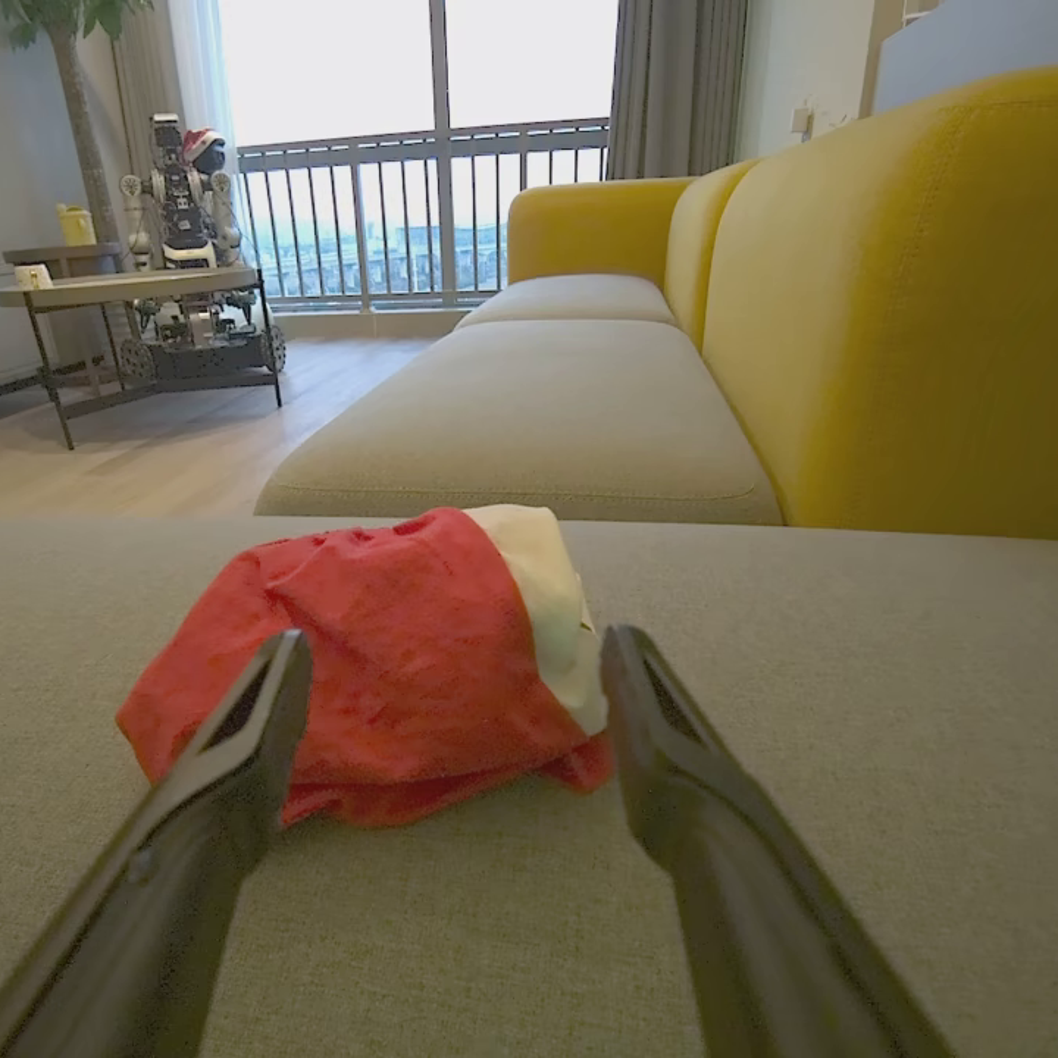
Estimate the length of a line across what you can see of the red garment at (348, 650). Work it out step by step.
Actual span ≈ 11.3 cm
Endpoints: (328, 533), (379, 824)
Span in pixels = sqrt((379 - 328)^2 + (824 - 533)^2) = 295 px
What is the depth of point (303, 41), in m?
3.711
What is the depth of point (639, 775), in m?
0.085
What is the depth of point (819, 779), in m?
0.281
